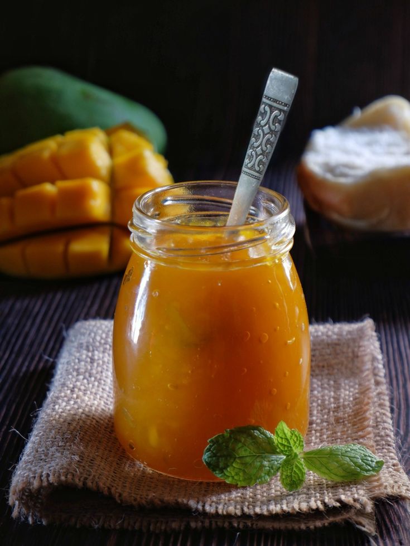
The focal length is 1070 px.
The z-distance from the camera to point (235, 377) is 34.8 cm.
The camera is separated from the jar neck located at (206, 226) by 37.3 cm.
The distance of the mint sprig located at (283, 458) from the metal spoon located at (262, 141) is about 10.3 cm.
The camera sees the glass jar located at (207, 326) at a depth of 34.4 cm.
The camera's distance to the green mint leaf located at (243, 455) comes out to 34.3 cm.
The distance from the camera to the metal spoon located at (262, 141) is 34.2 cm.
